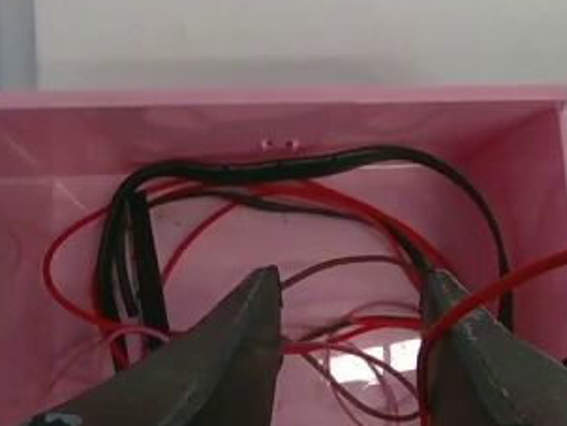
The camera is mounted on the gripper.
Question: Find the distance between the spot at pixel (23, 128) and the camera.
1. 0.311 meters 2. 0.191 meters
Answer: 2.

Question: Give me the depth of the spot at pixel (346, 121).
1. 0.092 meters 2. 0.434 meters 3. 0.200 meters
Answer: 3.

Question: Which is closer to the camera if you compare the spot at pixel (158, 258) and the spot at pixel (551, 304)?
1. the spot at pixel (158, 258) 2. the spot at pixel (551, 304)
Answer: 2.

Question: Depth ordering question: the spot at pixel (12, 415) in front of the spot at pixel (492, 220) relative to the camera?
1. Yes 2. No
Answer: 1.

